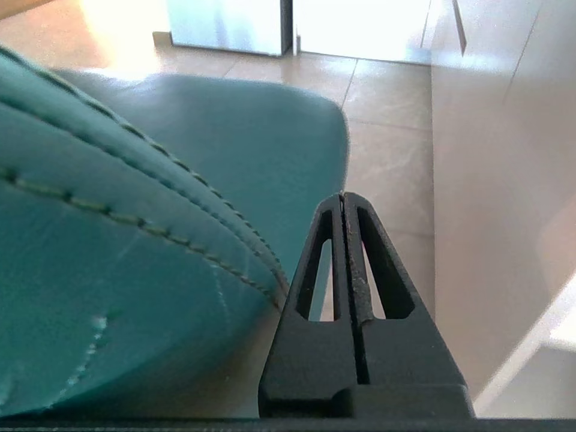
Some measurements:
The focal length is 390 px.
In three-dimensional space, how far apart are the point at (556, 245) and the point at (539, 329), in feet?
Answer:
Roughly 0.3 ft
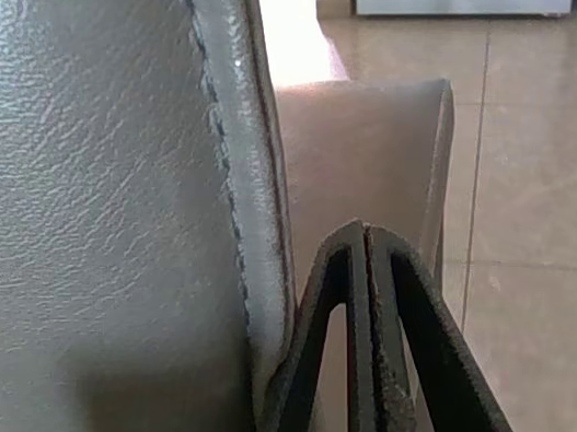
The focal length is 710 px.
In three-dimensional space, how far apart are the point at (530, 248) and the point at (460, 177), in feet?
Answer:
Roughly 0.8 ft
